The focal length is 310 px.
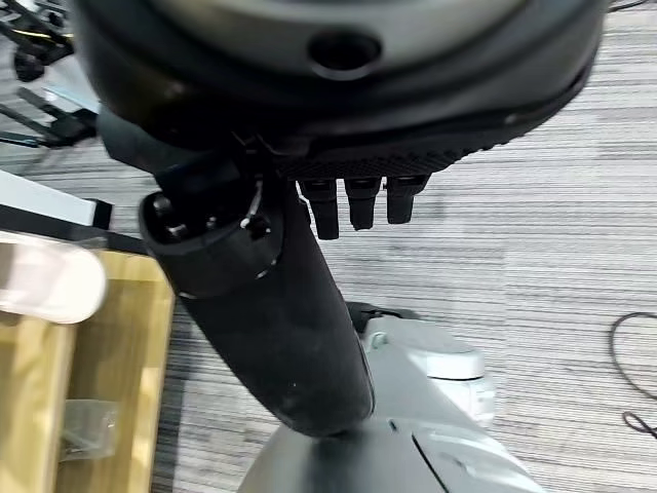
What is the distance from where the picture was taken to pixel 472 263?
554 millimetres

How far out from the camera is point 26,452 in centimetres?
36.9

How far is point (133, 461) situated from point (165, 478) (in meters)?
0.125

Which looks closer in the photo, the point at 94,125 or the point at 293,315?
the point at 293,315

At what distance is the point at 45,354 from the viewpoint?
0.385 m

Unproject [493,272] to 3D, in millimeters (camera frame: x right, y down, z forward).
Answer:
(290, 30, 545)

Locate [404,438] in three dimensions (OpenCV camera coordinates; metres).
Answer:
(0.030, 0.070, 0.120)

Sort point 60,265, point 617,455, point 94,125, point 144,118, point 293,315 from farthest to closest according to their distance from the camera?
point 94,125 > point 617,455 > point 60,265 > point 293,315 > point 144,118

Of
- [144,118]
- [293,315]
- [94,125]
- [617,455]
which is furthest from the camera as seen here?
[94,125]

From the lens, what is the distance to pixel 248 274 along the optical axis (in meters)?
0.067

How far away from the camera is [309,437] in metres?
0.110

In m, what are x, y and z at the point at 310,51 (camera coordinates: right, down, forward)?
(-0.002, -0.027, 0.042)

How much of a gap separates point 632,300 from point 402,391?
55.6 centimetres

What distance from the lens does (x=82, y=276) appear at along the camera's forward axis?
0.360 meters

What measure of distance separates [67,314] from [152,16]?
43.4 centimetres

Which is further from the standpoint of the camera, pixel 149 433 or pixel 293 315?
pixel 149 433

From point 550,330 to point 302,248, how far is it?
586 mm

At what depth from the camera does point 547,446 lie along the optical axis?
48.7 cm

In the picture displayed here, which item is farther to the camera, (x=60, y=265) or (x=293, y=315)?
(x=60, y=265)

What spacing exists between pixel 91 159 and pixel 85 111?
0.108 m

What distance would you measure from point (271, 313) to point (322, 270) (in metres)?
0.019

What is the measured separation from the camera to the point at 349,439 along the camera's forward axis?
0.375 ft

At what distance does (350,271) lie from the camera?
0.594 meters
